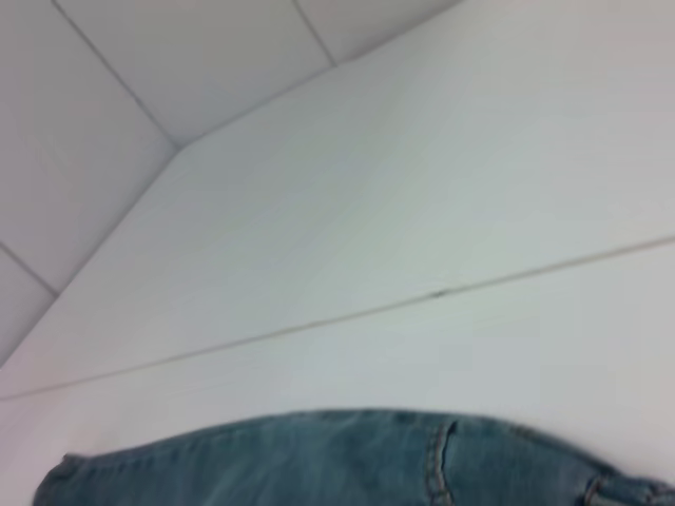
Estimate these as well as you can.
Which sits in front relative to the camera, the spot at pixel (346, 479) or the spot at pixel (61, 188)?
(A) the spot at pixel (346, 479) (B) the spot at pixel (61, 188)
(A) the spot at pixel (346, 479)
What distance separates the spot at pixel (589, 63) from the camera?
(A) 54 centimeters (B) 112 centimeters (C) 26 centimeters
(A) 54 centimeters
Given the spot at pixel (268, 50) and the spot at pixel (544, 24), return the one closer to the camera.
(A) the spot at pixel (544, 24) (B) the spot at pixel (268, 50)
(A) the spot at pixel (544, 24)
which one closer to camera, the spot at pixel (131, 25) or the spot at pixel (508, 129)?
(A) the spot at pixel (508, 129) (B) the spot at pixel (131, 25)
(A) the spot at pixel (508, 129)
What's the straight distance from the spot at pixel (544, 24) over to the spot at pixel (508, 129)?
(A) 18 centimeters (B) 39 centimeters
(A) 18 centimeters
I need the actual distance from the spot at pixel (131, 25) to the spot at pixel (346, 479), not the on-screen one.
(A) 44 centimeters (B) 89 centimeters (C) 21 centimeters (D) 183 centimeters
(B) 89 centimeters
